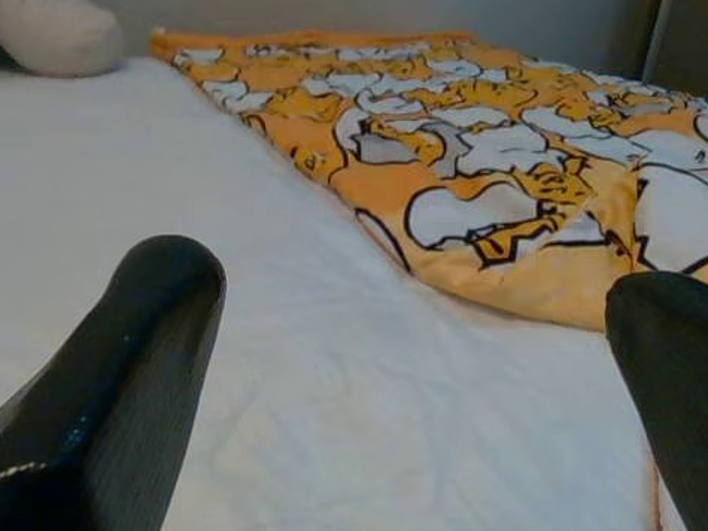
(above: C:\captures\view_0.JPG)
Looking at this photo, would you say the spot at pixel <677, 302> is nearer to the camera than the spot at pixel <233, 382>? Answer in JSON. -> {"value": true}
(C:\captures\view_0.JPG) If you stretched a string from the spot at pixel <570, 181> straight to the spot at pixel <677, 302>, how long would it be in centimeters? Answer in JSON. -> {"value_cm": 59.5}
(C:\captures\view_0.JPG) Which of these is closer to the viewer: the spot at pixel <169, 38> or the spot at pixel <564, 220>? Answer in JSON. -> {"value": "spot at pixel <564, 220>"}
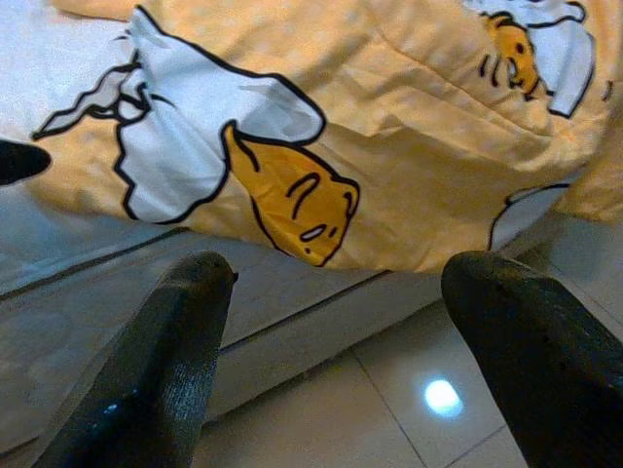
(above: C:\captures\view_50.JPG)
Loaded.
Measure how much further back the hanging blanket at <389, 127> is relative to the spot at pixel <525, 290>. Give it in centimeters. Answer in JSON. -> {"value_cm": 26.7}
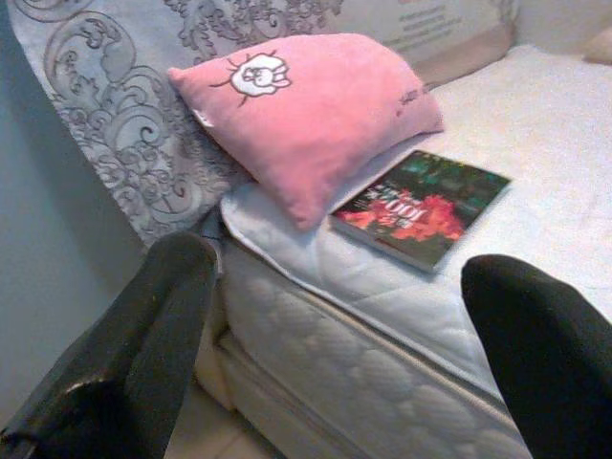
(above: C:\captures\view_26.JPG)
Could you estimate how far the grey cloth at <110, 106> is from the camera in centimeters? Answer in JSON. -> {"value_cm": 46.1}
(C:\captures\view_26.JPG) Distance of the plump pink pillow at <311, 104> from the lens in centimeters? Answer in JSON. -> {"value_cm": 49.3}
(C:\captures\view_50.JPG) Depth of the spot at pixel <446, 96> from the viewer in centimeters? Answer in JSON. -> {"value_cm": 36.0}
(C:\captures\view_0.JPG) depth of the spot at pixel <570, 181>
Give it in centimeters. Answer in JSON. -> {"value_cm": 64.3}
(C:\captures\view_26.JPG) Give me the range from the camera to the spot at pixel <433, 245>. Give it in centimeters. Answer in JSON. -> {"value_cm": 42.7}
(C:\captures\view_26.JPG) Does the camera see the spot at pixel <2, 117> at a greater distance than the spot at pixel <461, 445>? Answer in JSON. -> {"value": true}
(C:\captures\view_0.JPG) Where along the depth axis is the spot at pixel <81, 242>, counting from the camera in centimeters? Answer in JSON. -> {"value_cm": 51.8}
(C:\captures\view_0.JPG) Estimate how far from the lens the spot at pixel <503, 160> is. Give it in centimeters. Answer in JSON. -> {"value_cm": 67.3}
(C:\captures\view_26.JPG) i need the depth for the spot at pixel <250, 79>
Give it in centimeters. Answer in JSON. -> {"value_cm": 49.7}
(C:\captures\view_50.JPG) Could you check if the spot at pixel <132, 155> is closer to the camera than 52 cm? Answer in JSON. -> {"value": true}
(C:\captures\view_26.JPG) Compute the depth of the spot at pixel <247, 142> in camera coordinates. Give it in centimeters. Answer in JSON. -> {"value_cm": 47.6}
